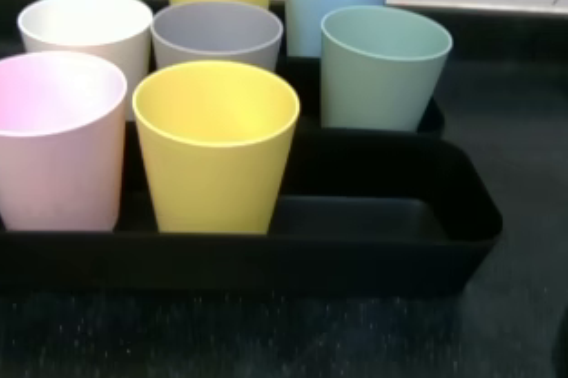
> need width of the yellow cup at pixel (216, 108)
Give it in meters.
Looks like 0.062 m.
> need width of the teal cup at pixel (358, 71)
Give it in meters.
Looks like 0.065 m.
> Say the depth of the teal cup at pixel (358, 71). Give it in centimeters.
Its depth is about 32.0 cm.
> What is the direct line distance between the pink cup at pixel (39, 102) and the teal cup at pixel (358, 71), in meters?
My estimate is 0.166 m.
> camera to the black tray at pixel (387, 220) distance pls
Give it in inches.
Its depth is about 13.0 in.
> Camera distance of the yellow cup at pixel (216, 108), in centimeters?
29.2 cm.
